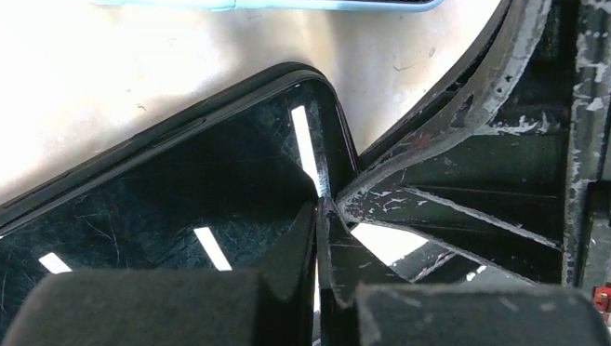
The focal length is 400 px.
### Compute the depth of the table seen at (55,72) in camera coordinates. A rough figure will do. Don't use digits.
Eleven centimetres

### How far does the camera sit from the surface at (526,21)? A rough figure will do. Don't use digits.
Six centimetres

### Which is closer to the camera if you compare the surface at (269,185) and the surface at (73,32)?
The surface at (73,32)

